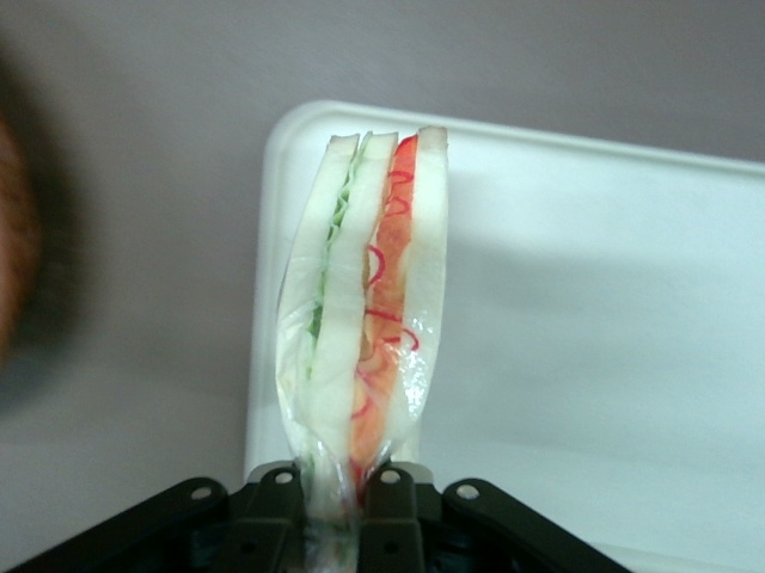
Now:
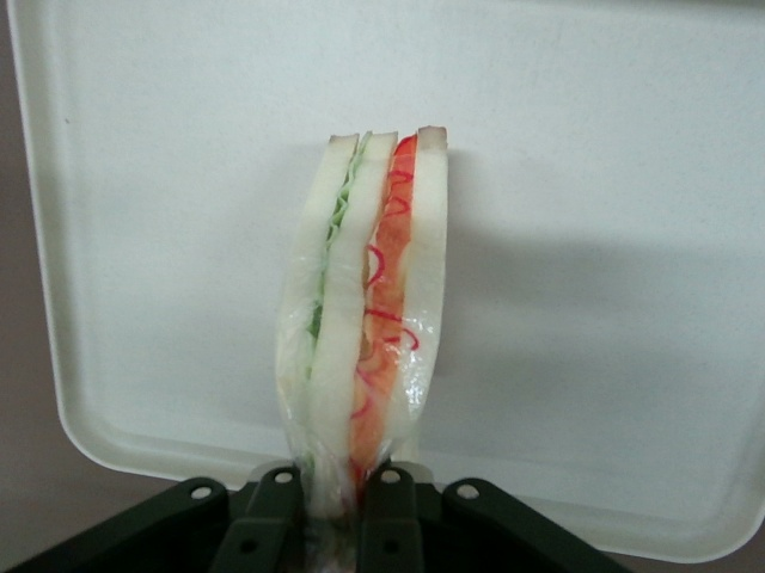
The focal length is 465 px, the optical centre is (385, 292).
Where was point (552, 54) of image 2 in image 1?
[705, 213]
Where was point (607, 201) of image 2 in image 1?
[737, 323]
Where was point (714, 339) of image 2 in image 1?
out of view
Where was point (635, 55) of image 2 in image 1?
out of view
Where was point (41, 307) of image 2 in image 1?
[242, 387]
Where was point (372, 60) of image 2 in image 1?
[561, 210]
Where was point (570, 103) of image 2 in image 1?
[715, 249]
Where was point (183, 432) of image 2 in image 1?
hidden
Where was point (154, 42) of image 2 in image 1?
hidden
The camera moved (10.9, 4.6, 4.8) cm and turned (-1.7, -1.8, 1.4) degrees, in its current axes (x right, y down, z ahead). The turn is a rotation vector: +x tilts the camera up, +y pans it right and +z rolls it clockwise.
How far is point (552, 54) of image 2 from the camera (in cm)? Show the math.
Same point in image 1: (705, 213)
Lens distortion: small
With the camera's turn undone = (705, 213) rotated by (1.7, 1.8, -1.4) degrees = (727, 189)
Parallax in x = 727 − 552 = 175 px
Pixels from centre = 727 − 385 = 342 px
Depth = (focal length × move right − pixels from centre × move ahead) / parallax = (465 × 10.9 − 342 × 4.8) / 175 = (5068.5 − 1641.6) / 175 = 3426.9 / 175 = 19.6 cm
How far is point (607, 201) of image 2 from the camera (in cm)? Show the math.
Same point in image 1: (737, 323)
Lens distortion: small
With the camera's turn undone = (737, 323) rotated by (1.7, 1.8, -1.4) degrees = (761, 301)
Parallax in x = 761 − 607 = 154 px
Pixels from centre = 761 − 385 = 376 px
Depth = (focal length × move right − pixels from centre × move ahead) / parallax = (465 × 10.9 − 376 × 4.8) / 154 = (5068.5 − 1804.8) / 154 = 3263.7 / 154 = 21.2 cm
